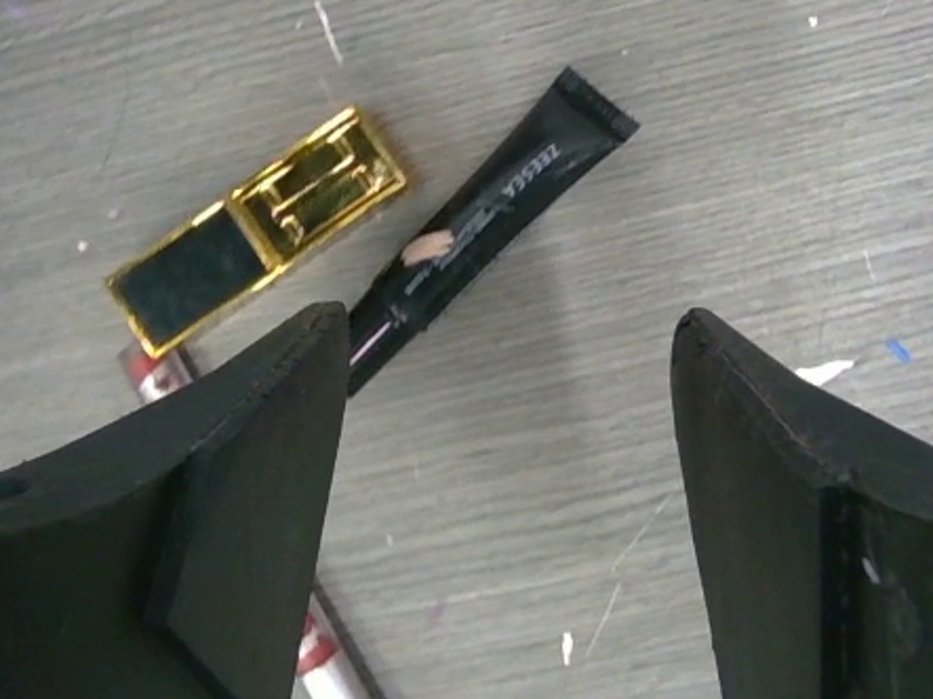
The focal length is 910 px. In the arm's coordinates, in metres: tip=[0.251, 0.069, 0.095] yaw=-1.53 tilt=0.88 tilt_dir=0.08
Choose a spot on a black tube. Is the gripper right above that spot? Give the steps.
Black tube: pixel (573, 127)
Where the gripper would land: (527, 289)
Offset right in the image ≈ 0.012 m
Offset up in the image ≈ 0.041 m
Image right, in the arm's axes = (cos(yaw), sin(yaw)) = (cos(-1.53), sin(-1.53)) = (0.041, -0.999)
Image up, in the arm's axes = (-sin(yaw), cos(yaw)) = (0.999, 0.041)
Move = offset right × image right + offset up × image up = 0.012 × (0.041, -0.999) + 0.041 × (0.999, 0.041) = (0.041, -0.010) m
Goal = tip + move = (0.251, 0.069) + (0.041, -0.010) = (0.292, 0.059) m
Length of the move = √(0.041² + (-0.010)²) = 0.042 m
Lined up (within 0.02 m)? 0.042 ≥ 0.02, so no
